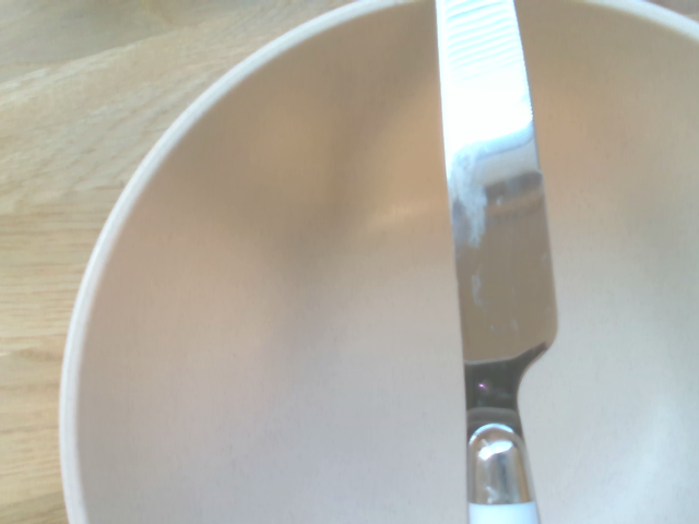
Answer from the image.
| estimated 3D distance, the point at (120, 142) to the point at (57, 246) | 4.6 cm |
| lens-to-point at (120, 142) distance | 25.4 cm |
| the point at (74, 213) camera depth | 25.1 cm |
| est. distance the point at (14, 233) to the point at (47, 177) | 2.4 cm |
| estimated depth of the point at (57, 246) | 25.0 cm |
